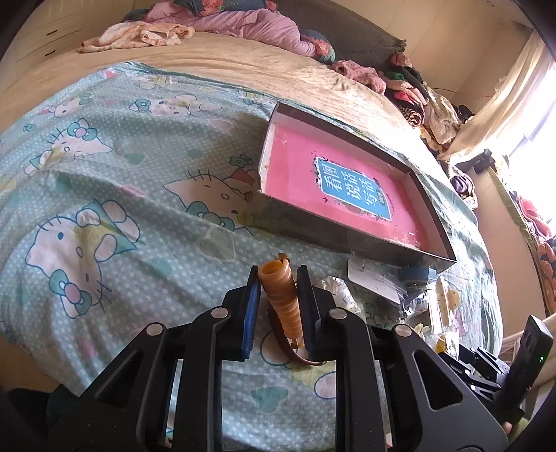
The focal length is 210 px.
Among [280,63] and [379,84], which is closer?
[280,63]

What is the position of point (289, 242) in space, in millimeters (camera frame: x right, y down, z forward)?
(11, 19, 191)

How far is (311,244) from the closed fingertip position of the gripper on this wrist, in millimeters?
78

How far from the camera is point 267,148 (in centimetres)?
27.1

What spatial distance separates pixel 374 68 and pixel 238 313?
7.293ft

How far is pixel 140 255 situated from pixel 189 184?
8.3 centimetres

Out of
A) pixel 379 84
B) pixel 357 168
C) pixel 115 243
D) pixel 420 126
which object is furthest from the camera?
pixel 420 126

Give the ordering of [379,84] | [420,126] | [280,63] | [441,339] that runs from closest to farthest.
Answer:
[441,339]
[280,63]
[379,84]
[420,126]

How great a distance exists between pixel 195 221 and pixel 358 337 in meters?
0.137

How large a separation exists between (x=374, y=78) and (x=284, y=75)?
1.008m

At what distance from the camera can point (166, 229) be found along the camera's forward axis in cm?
15.3

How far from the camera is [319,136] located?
0.338m

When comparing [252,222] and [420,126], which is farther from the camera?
[420,126]

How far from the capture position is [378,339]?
0.213 feet

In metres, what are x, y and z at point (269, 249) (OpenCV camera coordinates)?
(-0.007, 0.023, 0.175)

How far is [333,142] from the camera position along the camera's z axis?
1.128ft

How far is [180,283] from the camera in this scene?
13.8 centimetres

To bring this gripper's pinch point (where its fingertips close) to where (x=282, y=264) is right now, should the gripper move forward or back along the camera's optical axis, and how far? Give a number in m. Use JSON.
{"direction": "back", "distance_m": 0.023}

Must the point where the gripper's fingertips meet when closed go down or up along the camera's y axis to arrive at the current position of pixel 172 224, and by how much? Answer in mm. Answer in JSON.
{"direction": "up", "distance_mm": 33}

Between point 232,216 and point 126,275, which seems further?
point 232,216

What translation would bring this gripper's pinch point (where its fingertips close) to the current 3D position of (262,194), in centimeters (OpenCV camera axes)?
(-1.1, -5.5, 2.9)

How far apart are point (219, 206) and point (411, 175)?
0.382m

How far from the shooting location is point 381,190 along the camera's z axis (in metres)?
0.321

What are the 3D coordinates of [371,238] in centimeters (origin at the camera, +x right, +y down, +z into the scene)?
(8.7, 1.6, 18.4)

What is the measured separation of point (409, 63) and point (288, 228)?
2.215 metres

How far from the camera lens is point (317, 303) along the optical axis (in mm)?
85

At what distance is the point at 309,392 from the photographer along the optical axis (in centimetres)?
12.7
